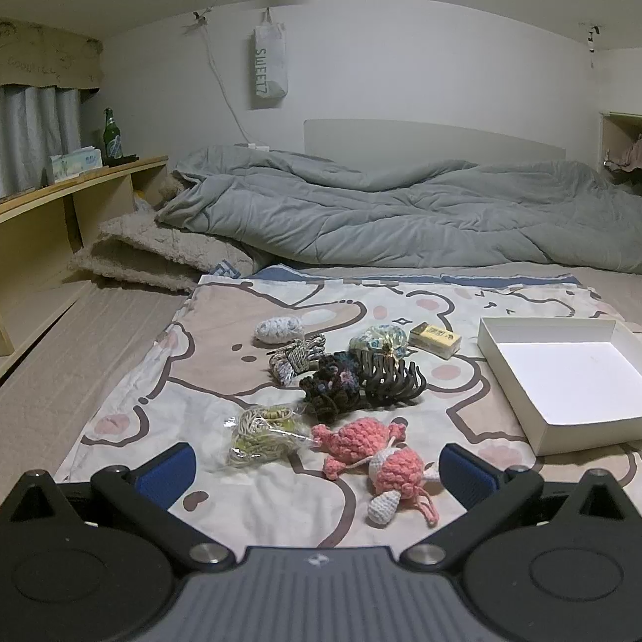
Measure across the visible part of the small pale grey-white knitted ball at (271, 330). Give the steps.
Actual size ≈ 8.3 cm
Endpoints: (254, 332), (304, 329)
Size in the image = √((304 − 254)² + (332 − 329)²) = 50 px
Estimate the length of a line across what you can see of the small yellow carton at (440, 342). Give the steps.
Actual size ≈ 8.2 cm
Endpoints: (411, 329), (458, 350)
Size in the image = √((458 − 411)² + (350 − 329)²) = 51 px
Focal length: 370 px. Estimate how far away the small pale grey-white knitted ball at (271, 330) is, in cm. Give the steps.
Distance from the camera = focal length × actual size ÷ size in the image = 370 × 8.3 ÷ 50 = 61.4 cm
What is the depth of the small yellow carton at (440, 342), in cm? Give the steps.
Distance from the camera = focal length × actual size ÷ size in the image = 370 × 8.2 ÷ 51 = 59.5 cm
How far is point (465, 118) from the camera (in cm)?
116.0
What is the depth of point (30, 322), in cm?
64.6
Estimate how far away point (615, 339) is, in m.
0.539
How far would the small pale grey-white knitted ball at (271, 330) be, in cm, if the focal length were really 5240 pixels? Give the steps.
Distance from the camera = focal length × actual size ÷ size in the image = 5240 × 8.3 ÷ 50 = 869.8 cm
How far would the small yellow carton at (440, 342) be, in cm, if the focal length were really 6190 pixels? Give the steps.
Distance from the camera = focal length × actual size ÷ size in the image = 6190 × 8.2 ÷ 51 = 995.3 cm
